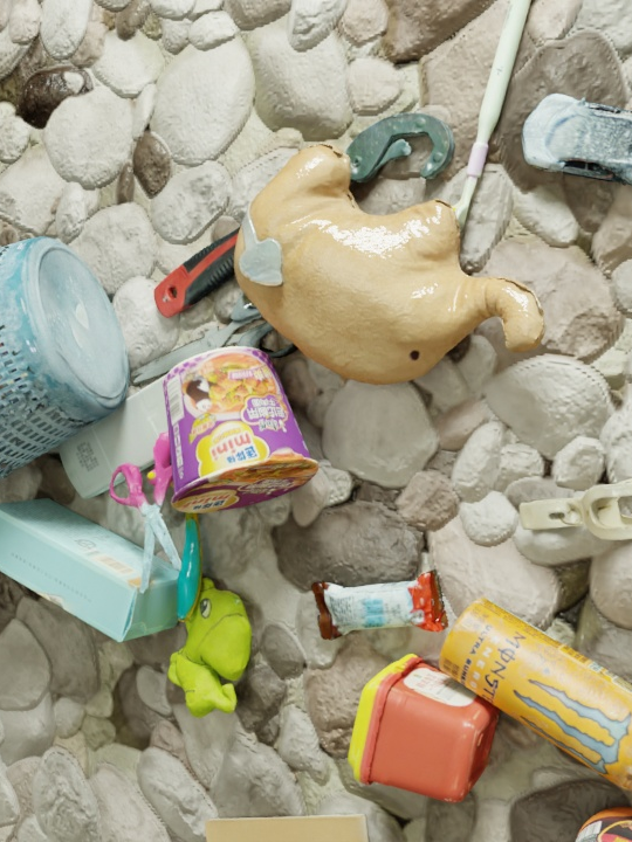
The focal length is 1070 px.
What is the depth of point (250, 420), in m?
0.746
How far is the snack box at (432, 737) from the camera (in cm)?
71.8
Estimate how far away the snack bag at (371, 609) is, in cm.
77.0
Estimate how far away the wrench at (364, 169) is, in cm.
81.2
